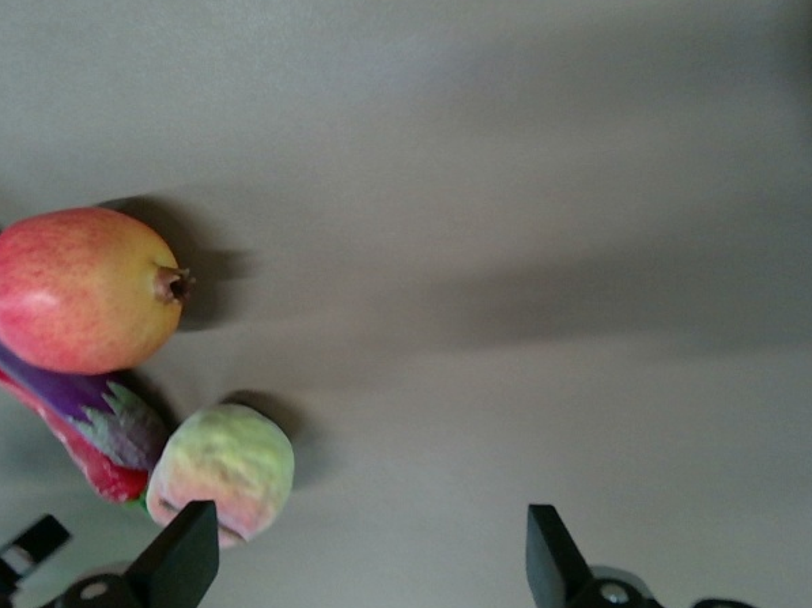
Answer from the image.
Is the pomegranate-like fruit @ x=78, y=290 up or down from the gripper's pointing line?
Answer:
up
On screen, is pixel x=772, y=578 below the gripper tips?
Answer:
yes
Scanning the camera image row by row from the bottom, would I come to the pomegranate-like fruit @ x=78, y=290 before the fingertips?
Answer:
no
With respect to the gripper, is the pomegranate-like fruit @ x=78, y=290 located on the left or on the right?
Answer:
left
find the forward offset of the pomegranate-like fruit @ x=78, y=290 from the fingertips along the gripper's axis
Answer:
57 millimetres
